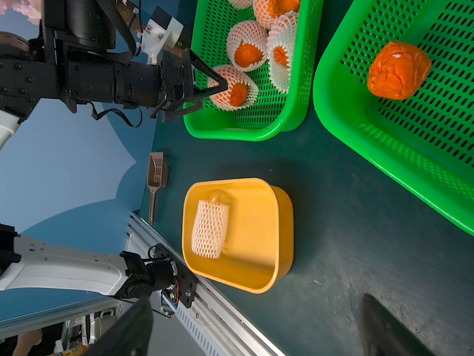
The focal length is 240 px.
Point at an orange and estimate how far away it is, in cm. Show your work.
Pixel: (402, 64)
Edges: (374, 60), (421, 83)
Size in the image = √((421 − 374)² + (83 − 60)²) = 52 px
True size ≈ 5.7 cm
Distance = focal length × true size / size in the image = 240 × 5.7 / 52 = 26.3 cm
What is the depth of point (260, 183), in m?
0.367
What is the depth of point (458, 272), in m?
0.259
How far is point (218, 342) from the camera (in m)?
0.492
